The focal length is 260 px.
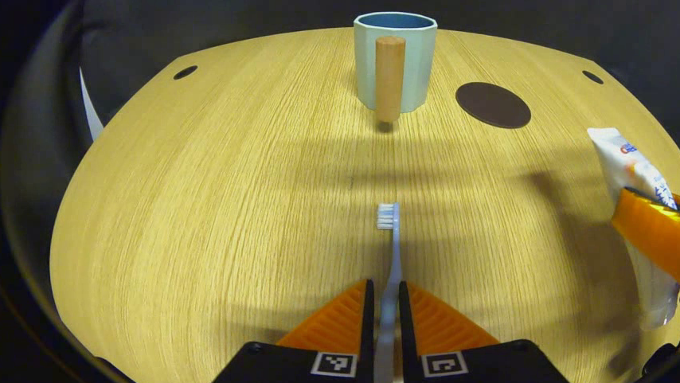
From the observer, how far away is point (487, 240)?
0.140 meters

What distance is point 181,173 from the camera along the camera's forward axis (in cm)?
20.3

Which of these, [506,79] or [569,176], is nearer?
[569,176]

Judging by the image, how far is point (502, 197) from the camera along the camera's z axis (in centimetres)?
15.3

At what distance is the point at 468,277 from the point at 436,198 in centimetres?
6.3

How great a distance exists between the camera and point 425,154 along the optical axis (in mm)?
184

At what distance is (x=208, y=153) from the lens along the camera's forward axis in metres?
0.212

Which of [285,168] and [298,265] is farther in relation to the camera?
[285,168]

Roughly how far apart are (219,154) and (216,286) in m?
0.128

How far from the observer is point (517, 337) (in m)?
0.100

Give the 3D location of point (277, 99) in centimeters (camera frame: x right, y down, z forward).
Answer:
(-6.9, -10.6, 24.6)

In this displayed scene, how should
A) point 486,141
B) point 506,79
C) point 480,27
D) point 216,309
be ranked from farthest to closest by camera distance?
point 480,27 → point 506,79 → point 486,141 → point 216,309

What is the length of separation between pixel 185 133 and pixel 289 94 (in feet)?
0.414

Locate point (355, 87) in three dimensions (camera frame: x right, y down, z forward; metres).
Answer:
(0.013, -0.123, 0.244)

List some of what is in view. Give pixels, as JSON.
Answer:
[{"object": "cup", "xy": [395, 60]}]

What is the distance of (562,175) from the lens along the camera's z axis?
0.154 metres

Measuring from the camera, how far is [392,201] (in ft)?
0.542
